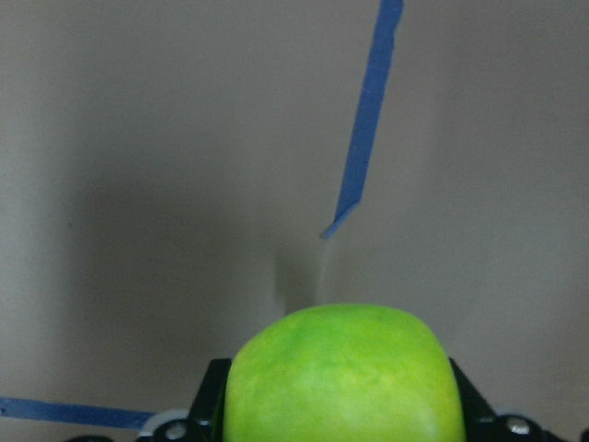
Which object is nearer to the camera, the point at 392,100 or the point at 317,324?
the point at 317,324

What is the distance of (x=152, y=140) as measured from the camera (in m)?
0.170

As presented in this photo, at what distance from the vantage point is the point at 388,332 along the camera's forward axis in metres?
0.137

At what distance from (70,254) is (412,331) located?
0.139 meters

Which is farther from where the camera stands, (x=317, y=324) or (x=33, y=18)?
(x=33, y=18)

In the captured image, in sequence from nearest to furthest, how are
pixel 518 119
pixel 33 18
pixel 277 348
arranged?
pixel 277 348, pixel 33 18, pixel 518 119

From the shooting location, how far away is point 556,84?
0.177 metres

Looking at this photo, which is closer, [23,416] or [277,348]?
[277,348]

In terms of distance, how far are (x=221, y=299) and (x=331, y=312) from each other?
6.1cm

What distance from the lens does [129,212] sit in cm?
17.5

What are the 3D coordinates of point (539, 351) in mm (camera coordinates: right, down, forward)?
(114, 62, 200)

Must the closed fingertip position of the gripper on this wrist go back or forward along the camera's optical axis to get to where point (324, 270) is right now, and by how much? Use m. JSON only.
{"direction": "forward", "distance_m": 0.025}

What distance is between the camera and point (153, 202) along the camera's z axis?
0.175 metres

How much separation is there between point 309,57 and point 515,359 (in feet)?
0.544

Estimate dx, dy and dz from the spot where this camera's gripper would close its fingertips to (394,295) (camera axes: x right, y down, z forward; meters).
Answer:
(0.031, -0.025, 0.029)

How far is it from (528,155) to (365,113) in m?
0.073

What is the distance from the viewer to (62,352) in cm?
18.4

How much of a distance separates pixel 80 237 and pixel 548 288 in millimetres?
207

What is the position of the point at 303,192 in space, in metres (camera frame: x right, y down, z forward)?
(0.002, -0.011, 0.178)

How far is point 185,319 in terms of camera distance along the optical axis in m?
0.185

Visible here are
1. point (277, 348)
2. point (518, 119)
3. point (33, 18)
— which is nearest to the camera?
point (277, 348)

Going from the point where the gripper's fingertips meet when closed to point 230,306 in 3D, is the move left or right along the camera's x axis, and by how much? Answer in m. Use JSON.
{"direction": "left", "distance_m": 0.041}

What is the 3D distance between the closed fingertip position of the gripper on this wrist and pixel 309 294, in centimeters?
3.8

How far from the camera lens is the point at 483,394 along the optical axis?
203mm

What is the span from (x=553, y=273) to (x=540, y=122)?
6.9 cm

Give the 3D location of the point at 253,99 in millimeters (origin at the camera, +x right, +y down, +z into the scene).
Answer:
(-18, -48, 170)

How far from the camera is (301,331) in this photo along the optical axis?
13.5 centimetres
